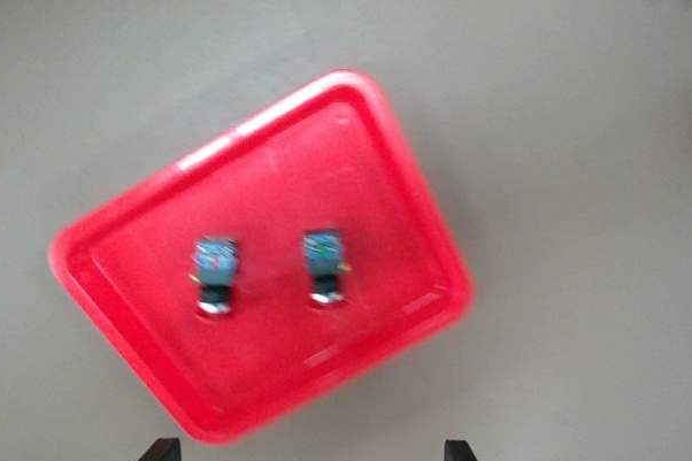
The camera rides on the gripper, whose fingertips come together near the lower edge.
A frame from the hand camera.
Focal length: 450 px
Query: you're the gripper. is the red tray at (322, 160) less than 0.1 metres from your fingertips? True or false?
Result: False.
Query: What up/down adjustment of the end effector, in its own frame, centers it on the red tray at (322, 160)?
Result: 0.152 metres up.
